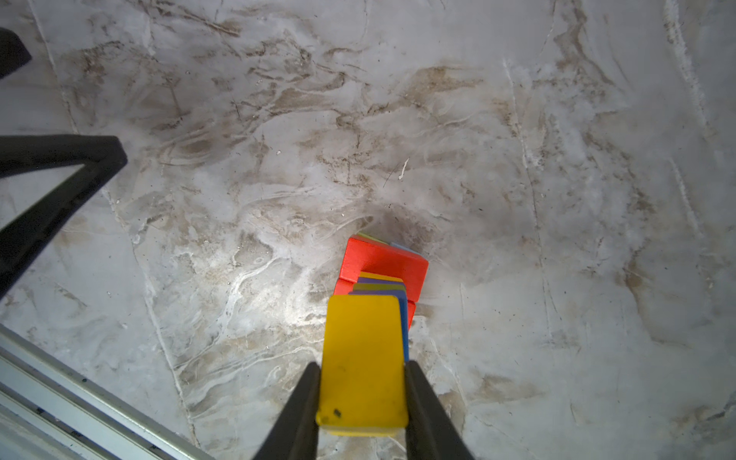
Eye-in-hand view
which farther the spot at pixel x=663, y=292 vs the yellow block at x=362, y=358: The spot at pixel x=663, y=292.
estimated depth of the spot at pixel x=487, y=149: 221 mm.
depth at the spot at pixel x=164, y=80: 229 mm.
line length the spot at pixel x=352, y=233 to the yellow block at x=362, y=358: 145 mm.
depth to the spot at pixel x=469, y=368: 230 mm.
the spot at pixel x=528, y=180 to the spot at pixel x=487, y=149 straight line: 43 mm.
the spot at pixel x=160, y=210 observed depth: 235 mm.
distance camera to the spot at pixel x=528, y=180: 221 mm.
